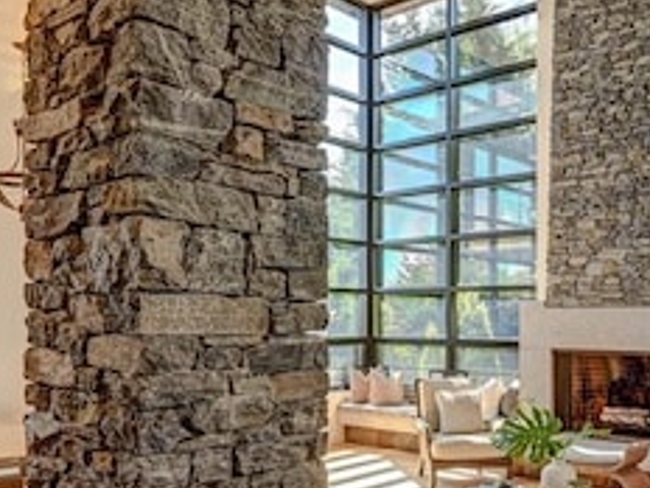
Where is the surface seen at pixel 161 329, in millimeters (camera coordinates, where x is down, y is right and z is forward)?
(177, -313, 1519)

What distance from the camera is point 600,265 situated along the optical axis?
592 centimetres

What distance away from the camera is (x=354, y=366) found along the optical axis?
28.4 ft

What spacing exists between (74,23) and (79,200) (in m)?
0.39

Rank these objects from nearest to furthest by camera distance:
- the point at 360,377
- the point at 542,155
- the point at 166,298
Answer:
the point at 166,298
the point at 542,155
the point at 360,377

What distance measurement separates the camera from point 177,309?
60.8 inches

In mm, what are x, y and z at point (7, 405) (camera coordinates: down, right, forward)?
(1301, -2443, 6135)

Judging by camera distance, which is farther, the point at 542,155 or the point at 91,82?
the point at 542,155

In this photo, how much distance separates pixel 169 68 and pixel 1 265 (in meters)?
5.16

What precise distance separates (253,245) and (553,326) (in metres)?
4.91

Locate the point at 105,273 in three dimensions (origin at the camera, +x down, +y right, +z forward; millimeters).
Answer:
(68, -427, 1566)

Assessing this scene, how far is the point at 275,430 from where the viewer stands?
171cm

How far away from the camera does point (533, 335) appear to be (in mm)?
6196

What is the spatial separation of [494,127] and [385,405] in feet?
10.3

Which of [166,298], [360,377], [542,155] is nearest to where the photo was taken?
[166,298]

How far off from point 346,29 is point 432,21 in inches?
41.4

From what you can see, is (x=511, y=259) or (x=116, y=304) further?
(x=511, y=259)

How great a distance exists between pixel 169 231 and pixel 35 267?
44cm

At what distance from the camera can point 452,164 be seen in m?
8.01

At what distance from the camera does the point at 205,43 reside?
166 centimetres

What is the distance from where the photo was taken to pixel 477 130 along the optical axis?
779 cm

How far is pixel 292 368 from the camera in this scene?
1759mm
